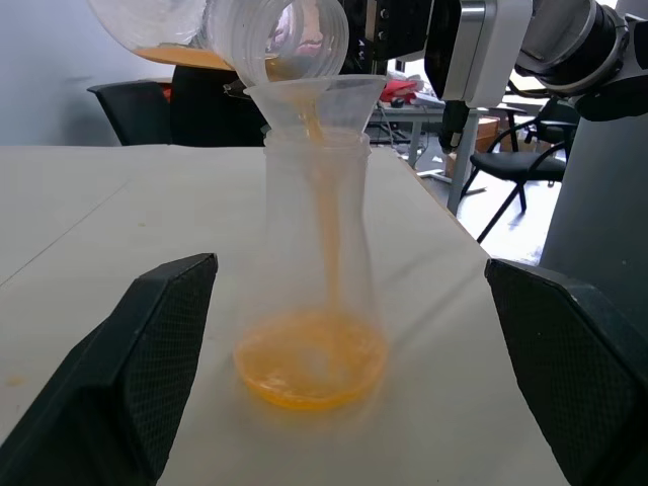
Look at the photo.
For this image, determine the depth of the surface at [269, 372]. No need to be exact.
22 cm
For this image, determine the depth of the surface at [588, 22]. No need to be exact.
25 cm
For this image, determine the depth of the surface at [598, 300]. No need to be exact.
7 cm
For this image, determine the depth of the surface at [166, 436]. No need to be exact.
7 cm
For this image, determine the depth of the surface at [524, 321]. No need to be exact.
8 cm
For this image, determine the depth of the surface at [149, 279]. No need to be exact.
7 cm
